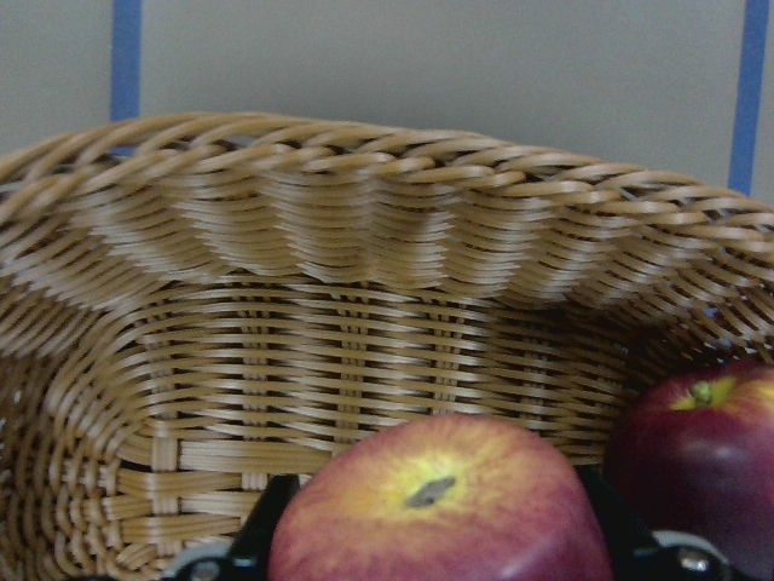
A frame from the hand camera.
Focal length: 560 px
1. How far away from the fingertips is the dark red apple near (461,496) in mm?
28
